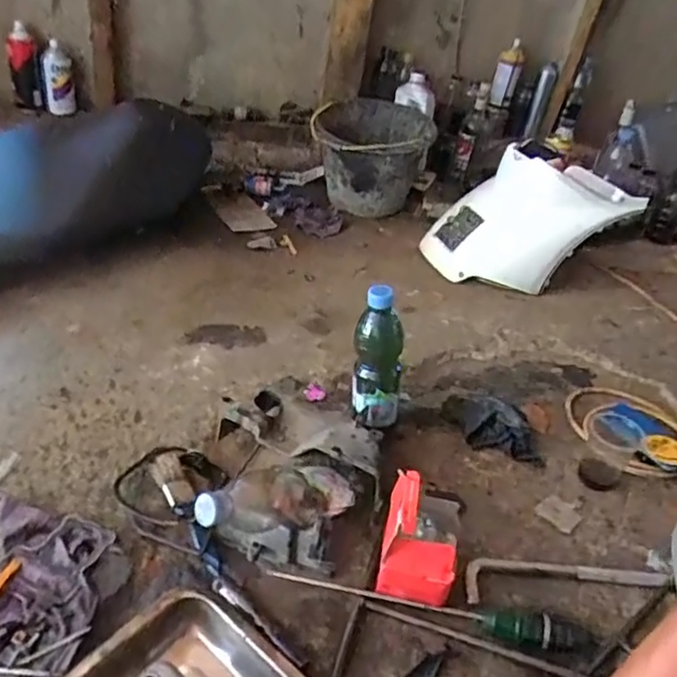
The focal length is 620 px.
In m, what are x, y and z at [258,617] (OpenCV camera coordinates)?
(-0.084, 0.293, 0.647)

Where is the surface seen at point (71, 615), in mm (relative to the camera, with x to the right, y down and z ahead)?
(-278, 289, 640)

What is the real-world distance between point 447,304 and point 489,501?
0.45 metres

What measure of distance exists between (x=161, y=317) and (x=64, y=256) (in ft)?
0.80

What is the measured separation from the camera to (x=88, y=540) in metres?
0.70

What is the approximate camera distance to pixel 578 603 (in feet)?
2.31

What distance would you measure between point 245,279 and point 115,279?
0.799ft

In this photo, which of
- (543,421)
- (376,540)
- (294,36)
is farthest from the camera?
(294,36)

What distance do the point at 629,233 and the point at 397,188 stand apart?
58.1 cm

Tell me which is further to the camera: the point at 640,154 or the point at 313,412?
the point at 640,154

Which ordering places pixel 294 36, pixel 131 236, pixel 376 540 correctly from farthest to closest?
pixel 294 36, pixel 131 236, pixel 376 540

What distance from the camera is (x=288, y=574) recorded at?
697 mm

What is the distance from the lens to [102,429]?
0.86 m

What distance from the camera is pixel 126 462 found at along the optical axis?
0.81 metres

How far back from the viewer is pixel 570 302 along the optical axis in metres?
1.19

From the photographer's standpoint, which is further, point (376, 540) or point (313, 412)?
point (313, 412)

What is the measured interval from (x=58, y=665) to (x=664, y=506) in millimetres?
745

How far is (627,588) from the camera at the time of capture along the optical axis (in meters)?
0.71

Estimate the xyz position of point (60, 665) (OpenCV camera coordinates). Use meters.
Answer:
(-0.272, 0.320, 0.601)

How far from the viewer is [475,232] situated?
1256mm

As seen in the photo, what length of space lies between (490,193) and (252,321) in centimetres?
55.3

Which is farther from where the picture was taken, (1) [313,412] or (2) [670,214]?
(2) [670,214]

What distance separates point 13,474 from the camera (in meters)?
0.79
